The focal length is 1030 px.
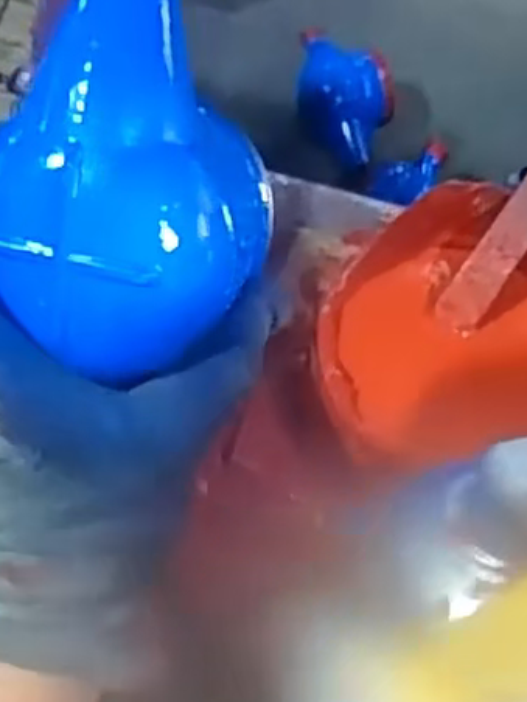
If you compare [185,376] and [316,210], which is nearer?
[185,376]

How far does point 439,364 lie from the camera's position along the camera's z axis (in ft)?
1.95

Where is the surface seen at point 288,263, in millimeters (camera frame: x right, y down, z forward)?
(17, -59, 716)

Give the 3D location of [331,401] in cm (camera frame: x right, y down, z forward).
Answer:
(3.8, 2.9, 57.3)

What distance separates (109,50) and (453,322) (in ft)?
1.19

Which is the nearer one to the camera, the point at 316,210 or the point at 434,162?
the point at 316,210

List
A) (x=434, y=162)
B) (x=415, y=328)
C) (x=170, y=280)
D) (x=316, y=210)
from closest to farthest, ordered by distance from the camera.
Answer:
(x=170, y=280) < (x=415, y=328) < (x=316, y=210) < (x=434, y=162)

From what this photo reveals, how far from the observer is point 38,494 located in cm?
28.7

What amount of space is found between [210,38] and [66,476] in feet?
2.91

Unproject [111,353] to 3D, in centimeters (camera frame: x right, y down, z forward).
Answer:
(-4.3, 0.1, 29.4)

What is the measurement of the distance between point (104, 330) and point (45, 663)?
0.11 meters

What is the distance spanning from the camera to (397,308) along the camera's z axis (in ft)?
1.99

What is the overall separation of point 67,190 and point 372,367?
33.9 centimetres

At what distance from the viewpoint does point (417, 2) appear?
45.83 inches

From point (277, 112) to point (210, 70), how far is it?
8.0cm

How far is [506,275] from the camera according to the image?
0.59 metres

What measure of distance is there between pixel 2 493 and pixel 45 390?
0.102 ft

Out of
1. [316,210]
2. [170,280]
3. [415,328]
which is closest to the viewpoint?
[170,280]

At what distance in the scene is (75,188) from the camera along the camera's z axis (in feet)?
0.90

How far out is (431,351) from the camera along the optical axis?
59.8 cm

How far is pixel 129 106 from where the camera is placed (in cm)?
28.4

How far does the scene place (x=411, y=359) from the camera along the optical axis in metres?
0.59

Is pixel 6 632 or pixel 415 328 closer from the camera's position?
pixel 6 632
